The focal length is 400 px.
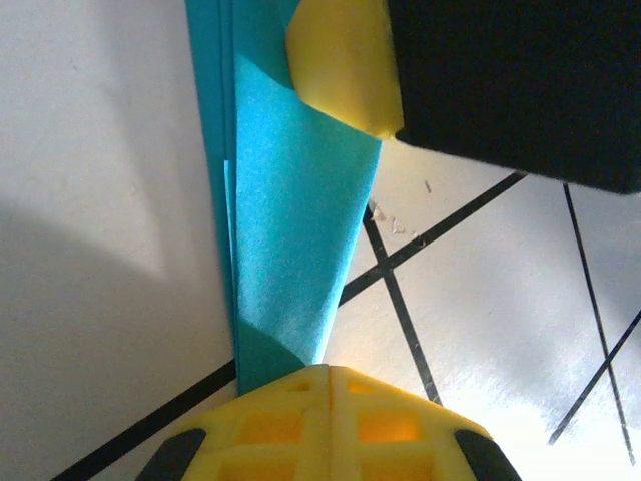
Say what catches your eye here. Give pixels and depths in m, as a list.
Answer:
- paper [290, 220]: 0.090 m

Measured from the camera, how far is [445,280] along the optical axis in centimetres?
12.0

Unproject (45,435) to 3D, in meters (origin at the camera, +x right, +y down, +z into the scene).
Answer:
(-0.046, 0.033, 0.067)

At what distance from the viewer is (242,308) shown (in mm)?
84

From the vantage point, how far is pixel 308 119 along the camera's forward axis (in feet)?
0.298

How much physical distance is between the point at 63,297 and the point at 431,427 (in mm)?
66

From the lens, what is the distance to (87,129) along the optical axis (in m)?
0.070

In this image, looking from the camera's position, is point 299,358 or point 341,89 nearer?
point 341,89

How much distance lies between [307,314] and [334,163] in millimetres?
36

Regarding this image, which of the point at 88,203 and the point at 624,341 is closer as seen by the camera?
the point at 88,203

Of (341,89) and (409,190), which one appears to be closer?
(341,89)

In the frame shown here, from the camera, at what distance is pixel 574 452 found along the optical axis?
0.162 metres

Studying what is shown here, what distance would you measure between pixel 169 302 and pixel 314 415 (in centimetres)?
3.5

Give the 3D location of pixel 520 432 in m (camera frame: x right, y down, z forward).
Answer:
(0.073, 0.068, 0.142)

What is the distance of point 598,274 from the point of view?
174mm

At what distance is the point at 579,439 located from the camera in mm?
164

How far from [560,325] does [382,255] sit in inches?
3.86

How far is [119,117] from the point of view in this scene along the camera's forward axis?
7.3 centimetres
